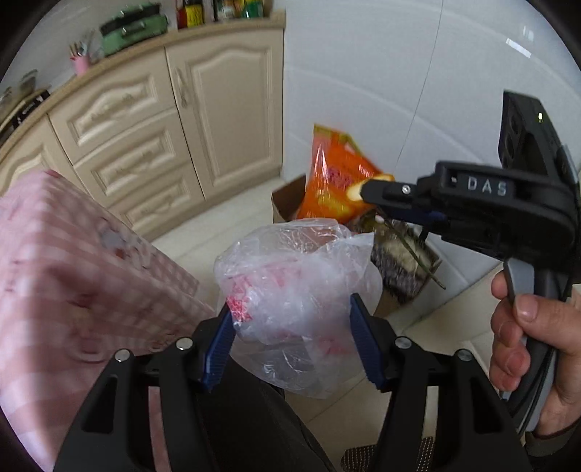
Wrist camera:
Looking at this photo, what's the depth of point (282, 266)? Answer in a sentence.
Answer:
I'd say 11.0 cm.
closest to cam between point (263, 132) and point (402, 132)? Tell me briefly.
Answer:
Point (402, 132), it seems.
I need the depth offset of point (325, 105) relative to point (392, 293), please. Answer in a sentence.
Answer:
The gap is 8.6 cm.
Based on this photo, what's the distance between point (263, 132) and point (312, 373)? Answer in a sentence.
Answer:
I'd say 92.2 cm.
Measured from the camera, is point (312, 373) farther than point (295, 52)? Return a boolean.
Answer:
false
